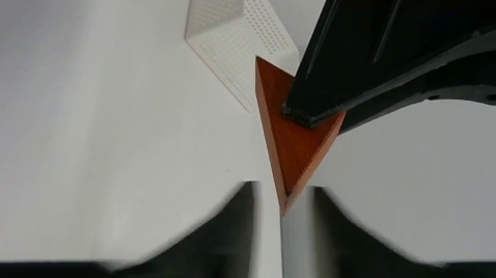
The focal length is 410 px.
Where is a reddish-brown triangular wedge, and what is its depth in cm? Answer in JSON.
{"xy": [297, 148], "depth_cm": 14.2}
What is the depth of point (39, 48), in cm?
36.1
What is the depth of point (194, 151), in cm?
55.3
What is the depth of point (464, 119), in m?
0.776
